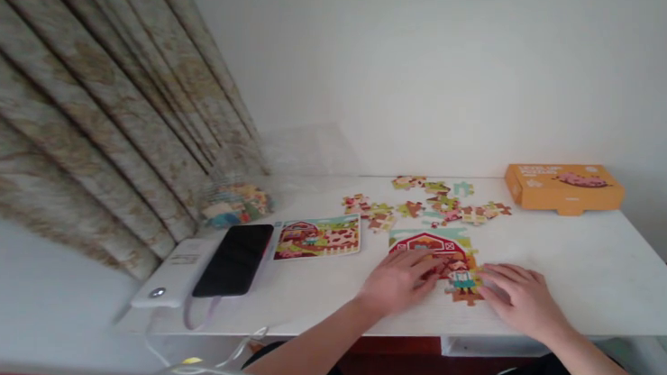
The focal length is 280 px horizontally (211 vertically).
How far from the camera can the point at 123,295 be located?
552mm

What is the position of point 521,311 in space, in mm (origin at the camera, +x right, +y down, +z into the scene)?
(259, 234, 336)

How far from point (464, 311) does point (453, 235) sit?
18.2 cm

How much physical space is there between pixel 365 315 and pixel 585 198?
0.542 metres

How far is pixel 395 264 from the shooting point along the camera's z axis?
42.7 cm

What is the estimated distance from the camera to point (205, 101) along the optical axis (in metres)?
0.605

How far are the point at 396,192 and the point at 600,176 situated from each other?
1.577 ft

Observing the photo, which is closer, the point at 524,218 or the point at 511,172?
the point at 524,218

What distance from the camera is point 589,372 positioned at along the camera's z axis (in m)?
0.257

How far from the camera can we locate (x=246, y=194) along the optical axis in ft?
2.194

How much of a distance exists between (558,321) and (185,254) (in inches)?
24.30

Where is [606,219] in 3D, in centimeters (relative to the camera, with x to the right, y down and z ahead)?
(57.5, 9.2, 46.1)

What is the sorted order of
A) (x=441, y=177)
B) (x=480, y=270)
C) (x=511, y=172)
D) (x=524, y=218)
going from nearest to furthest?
(x=480, y=270)
(x=524, y=218)
(x=511, y=172)
(x=441, y=177)

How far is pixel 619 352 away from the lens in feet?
1.532

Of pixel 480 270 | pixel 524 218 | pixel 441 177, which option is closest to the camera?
pixel 480 270

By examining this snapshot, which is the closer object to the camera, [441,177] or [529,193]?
[529,193]

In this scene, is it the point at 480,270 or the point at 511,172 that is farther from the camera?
the point at 511,172

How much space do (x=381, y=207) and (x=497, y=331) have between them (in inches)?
14.64

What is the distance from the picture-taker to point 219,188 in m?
0.664

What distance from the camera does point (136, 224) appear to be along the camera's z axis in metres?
0.521

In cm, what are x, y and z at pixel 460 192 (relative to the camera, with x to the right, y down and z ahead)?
(30.0, 1.4, 61.6)

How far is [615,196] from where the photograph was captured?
0.471m

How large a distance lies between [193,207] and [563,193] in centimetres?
75.7
